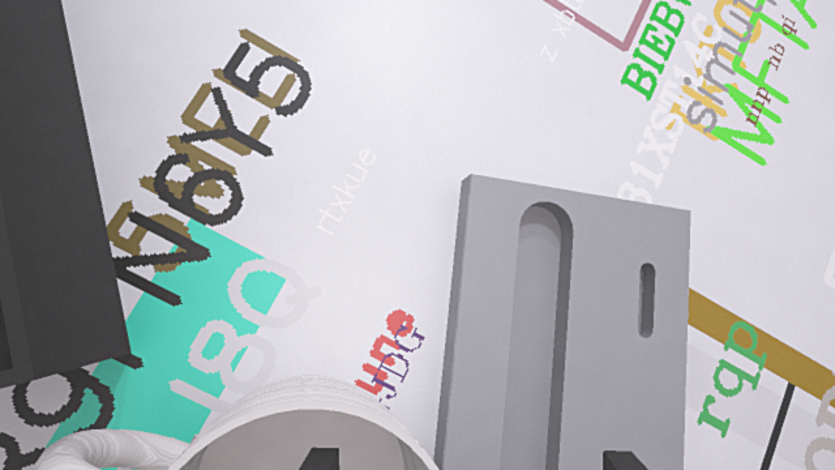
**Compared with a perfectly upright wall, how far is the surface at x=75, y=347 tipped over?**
0 deg.

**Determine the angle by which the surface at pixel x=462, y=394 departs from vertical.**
90 deg.

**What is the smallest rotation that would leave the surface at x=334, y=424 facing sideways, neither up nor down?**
90 deg.

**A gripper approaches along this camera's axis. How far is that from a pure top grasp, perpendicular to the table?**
14 deg.

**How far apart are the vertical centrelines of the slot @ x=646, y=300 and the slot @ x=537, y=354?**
2 inches.

